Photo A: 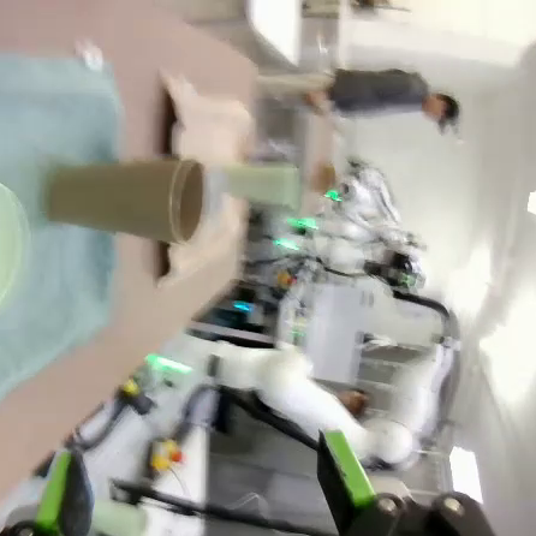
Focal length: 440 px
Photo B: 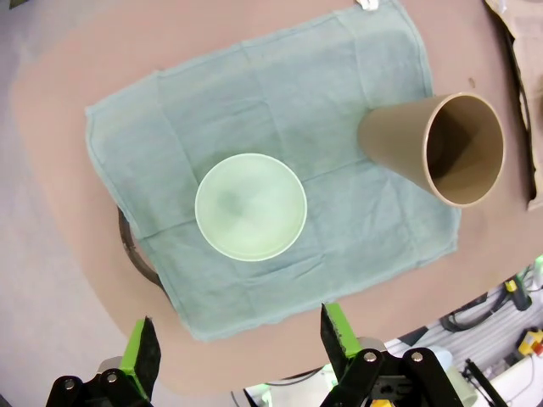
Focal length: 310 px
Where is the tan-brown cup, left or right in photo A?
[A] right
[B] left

[B] left

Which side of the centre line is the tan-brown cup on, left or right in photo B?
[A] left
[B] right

[B] right

